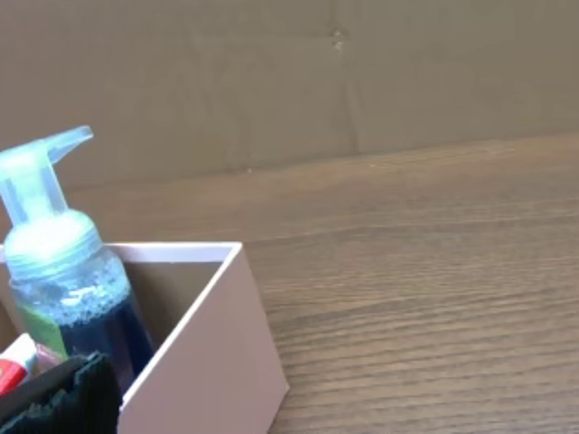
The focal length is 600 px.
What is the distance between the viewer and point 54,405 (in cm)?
8.9

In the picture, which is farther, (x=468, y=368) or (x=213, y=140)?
(x=213, y=140)

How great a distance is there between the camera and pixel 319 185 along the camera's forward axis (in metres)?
0.60

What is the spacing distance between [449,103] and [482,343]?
1.008 ft

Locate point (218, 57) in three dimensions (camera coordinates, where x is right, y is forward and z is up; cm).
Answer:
(-7.0, 61.9, 16.4)

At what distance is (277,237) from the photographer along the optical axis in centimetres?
53.0

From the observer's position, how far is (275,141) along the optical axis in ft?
2.15

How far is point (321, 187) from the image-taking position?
1.950 ft

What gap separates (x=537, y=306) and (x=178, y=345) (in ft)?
0.75

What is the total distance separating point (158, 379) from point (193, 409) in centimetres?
3.1

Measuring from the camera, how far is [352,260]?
46.8 centimetres

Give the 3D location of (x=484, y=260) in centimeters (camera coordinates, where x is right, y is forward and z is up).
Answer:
(14.3, 42.2, -3.3)

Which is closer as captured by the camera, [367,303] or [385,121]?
[367,303]

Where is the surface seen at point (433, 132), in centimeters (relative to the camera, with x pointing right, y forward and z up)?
(15.2, 60.7, 8.8)

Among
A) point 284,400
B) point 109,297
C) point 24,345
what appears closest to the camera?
point 109,297

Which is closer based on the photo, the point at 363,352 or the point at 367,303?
the point at 363,352

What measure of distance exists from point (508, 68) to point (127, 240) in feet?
1.32

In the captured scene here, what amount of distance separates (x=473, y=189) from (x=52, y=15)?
45.8 centimetres

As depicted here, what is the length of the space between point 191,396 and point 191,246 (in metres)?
0.09

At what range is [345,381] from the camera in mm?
358

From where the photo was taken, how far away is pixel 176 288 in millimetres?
352

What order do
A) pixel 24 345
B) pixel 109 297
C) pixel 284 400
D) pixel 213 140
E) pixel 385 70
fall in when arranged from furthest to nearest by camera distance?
pixel 213 140
pixel 385 70
pixel 24 345
pixel 284 400
pixel 109 297

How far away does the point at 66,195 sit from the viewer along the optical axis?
0.73 meters
